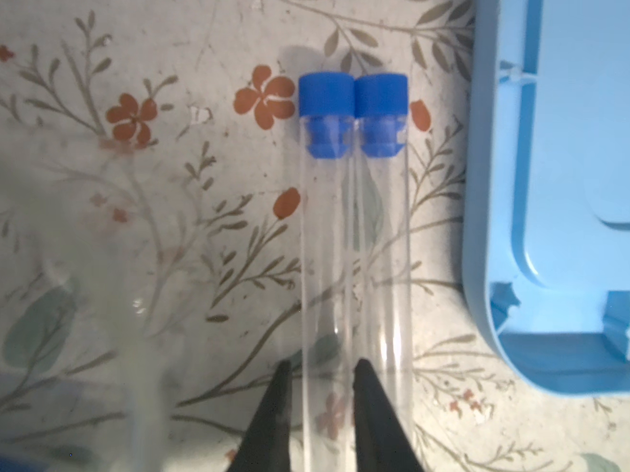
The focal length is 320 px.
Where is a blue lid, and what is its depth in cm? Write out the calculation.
Location: (381, 92)
Edge pixels: (355, 96), (407, 93)
Span in the image = √((407 − 355)² + (96 − 93)²) = 52 px
Physical span ≈ 1.4 cm
Distance = focal length × physical span / span in the image = 320 × 1.4 / 52 = 8.6 cm
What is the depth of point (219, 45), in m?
0.089
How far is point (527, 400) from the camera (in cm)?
12.0
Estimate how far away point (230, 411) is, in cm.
9.9
